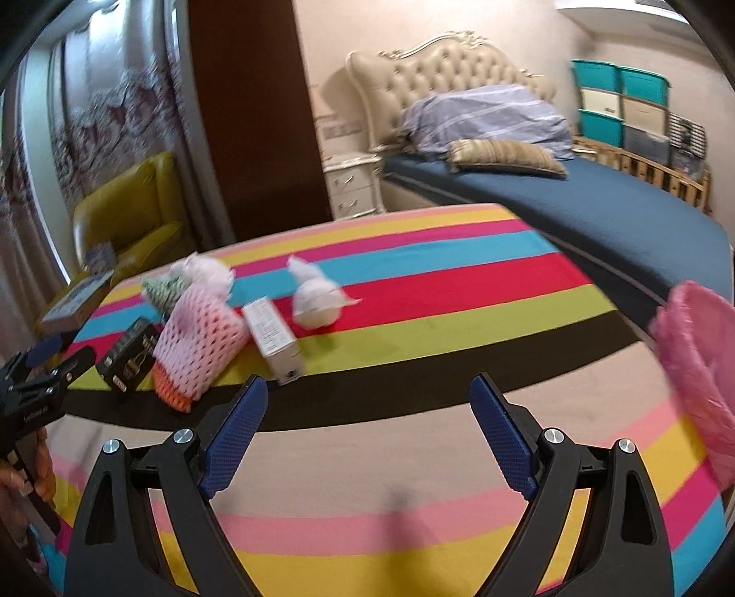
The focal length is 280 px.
Input: Work out how far the point at (336, 147) is from the camera's viewpoint.
Output: approximately 170.5cm
Input: Now find how far the point at (462, 142) is from the point at (384, 309).
Output: approximately 127.3cm
Input: how far away is the point at (462, 142) from the camera in this shot
Output: approximately 115.9cm
Input: Depth estimate for the point at (223, 363), please.
Output: approximately 21.0cm
Input: Checking: how far is the point at (375, 303) from the point at (252, 110)?
Output: approximately 59.7cm
Input: the depth at the point at (375, 303)?
Output: approximately 26.7cm
Input: Depth reading at the point at (252, 110)?
Output: approximately 51.8cm
